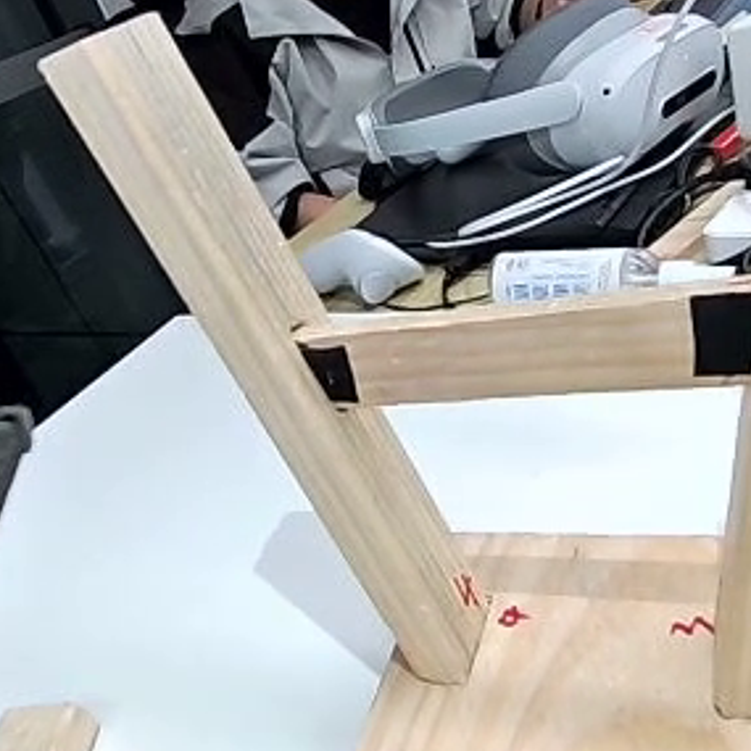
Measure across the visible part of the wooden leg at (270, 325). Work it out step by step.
Physical size ≈ 21.3 cm
Endpoints: (95, 36), (473, 658)
Apparent size = √((473 − 95)² + (658 − 36)²) = 728 px
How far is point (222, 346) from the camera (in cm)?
22.7
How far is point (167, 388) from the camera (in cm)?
58.5
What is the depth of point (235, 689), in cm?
31.9
